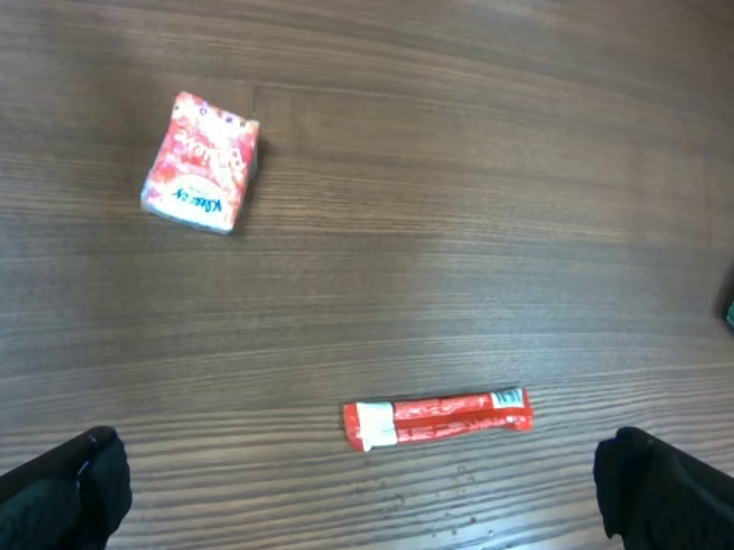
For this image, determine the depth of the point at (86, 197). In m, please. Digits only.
0.303
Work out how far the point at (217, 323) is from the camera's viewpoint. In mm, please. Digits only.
323
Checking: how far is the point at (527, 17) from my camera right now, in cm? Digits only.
46.0
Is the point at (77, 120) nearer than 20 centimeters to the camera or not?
no
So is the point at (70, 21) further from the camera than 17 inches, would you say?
no
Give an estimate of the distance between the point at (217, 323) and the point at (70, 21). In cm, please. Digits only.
20.8
